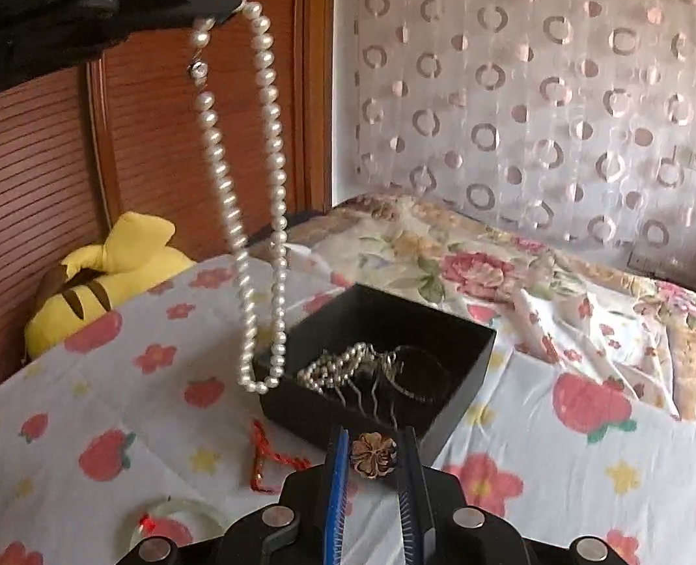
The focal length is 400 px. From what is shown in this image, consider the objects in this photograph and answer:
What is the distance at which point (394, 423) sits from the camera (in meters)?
0.254

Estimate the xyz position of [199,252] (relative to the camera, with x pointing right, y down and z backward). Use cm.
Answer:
(-41.9, -9.4, -108.2)

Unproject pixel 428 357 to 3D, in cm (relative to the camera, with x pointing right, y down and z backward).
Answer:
(6.4, 5.9, -31.1)

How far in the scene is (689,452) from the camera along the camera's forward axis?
0.720ft

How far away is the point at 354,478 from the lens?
23.5 cm

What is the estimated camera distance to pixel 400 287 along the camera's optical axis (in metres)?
0.988

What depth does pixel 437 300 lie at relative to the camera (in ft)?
3.035

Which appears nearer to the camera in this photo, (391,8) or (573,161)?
(573,161)

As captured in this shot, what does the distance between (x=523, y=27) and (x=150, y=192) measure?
1.733 metres

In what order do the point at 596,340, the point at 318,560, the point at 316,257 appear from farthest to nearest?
the point at 316,257, the point at 596,340, the point at 318,560

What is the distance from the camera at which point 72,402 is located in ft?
0.951

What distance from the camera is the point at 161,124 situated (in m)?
0.856

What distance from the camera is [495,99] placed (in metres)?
1.732

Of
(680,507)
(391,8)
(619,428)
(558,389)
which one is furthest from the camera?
(391,8)

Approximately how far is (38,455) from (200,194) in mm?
896

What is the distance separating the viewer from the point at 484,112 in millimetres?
1793

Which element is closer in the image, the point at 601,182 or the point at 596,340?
the point at 596,340

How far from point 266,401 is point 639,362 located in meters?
0.831

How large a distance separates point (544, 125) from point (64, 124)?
1865 millimetres

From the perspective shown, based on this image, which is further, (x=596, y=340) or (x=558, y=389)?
(x=596, y=340)

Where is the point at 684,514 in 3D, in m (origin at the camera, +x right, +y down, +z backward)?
(0.242, 0.156, -0.173)

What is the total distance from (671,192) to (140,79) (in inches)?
81.17

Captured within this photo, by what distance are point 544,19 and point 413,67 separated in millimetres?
730
